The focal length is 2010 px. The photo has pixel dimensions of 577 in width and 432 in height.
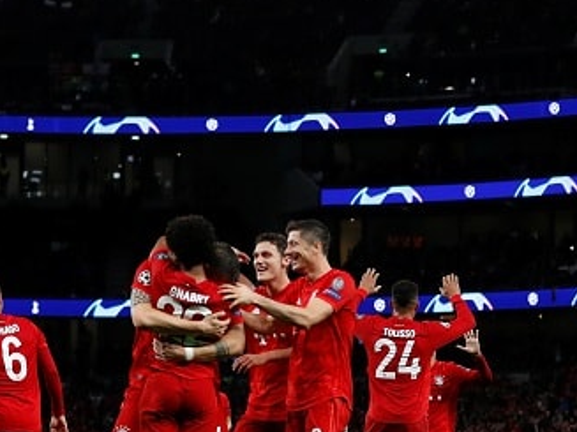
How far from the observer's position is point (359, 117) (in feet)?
244

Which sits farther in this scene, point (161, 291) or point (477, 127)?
point (477, 127)

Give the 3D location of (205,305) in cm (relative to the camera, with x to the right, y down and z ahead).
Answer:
(-63, 69, 1537)

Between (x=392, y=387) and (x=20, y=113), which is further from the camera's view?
(x=20, y=113)

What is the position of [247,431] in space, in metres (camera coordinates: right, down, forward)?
(-0.34, 1.80, 16.86)

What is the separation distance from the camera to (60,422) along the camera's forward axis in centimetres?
1757

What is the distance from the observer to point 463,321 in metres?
20.4

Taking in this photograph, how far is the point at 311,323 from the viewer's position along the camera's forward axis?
50.8 ft

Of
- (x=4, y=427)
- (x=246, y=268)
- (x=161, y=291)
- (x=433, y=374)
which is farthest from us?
(x=246, y=268)

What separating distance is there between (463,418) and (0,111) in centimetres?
2066

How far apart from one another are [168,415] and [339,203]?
59.1 meters

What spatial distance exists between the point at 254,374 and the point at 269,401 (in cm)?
29

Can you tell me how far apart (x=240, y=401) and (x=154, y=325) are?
54778 mm

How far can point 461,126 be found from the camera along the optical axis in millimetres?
73862

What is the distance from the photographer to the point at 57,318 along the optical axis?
75.9 m

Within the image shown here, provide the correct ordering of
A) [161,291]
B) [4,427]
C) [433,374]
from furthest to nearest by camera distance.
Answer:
[433,374] → [4,427] → [161,291]

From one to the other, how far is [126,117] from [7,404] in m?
57.4

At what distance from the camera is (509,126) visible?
7409 centimetres

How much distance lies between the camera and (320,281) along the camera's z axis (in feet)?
52.8

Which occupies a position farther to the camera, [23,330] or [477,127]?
[477,127]

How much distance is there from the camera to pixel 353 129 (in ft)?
244

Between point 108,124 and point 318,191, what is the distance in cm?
835

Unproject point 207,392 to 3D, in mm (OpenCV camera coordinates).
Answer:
(-629, 1367, 15615)
